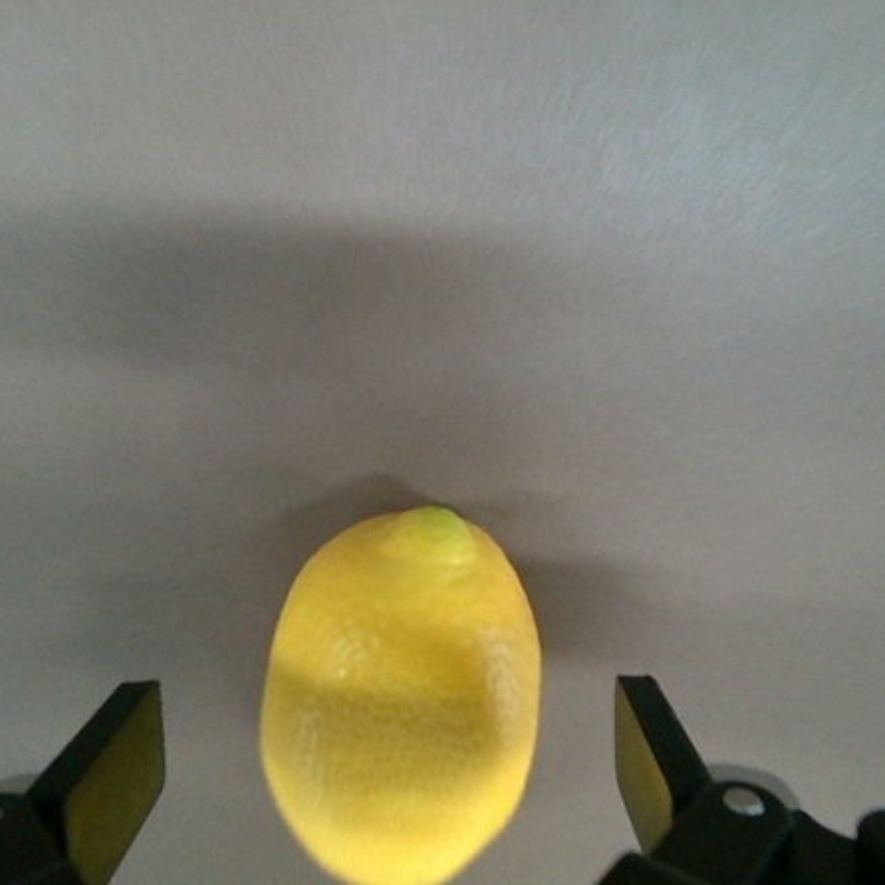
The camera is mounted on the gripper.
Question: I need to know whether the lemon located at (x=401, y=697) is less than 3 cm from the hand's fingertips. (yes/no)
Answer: Yes.

